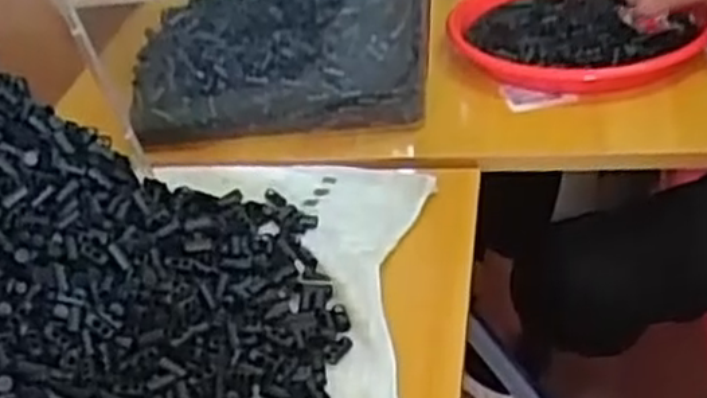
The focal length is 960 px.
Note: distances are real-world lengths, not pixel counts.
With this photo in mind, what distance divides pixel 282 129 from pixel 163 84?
0.344 feet

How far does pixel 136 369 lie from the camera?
21.68 inches

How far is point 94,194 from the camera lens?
0.63 m

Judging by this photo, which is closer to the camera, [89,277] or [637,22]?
[89,277]

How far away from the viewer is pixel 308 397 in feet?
1.77

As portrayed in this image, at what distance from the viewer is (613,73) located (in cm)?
79.2

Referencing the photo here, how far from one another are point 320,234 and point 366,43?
6.92 inches

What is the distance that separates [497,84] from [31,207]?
41.2 cm

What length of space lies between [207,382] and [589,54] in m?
0.47

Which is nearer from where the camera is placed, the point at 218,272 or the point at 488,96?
the point at 218,272

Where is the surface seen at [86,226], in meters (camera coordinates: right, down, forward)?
(-0.166, 0.017, 0.604)

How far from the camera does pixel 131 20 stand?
0.90 meters

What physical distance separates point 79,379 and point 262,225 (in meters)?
0.19

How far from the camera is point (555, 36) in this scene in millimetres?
876

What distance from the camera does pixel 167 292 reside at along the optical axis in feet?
1.91

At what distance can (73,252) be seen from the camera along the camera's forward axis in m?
0.59

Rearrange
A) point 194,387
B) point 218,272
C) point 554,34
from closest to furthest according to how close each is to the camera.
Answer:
1. point 194,387
2. point 218,272
3. point 554,34

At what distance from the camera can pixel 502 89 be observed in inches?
32.48

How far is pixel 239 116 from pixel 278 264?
0.20m

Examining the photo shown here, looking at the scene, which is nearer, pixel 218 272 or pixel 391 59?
pixel 218 272

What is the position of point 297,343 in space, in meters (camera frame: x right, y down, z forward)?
(-0.033, 0.086, 0.572)

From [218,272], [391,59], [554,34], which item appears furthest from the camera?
[554,34]

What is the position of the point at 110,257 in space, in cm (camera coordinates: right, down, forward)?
(-14.8, 3.6, 59.3)
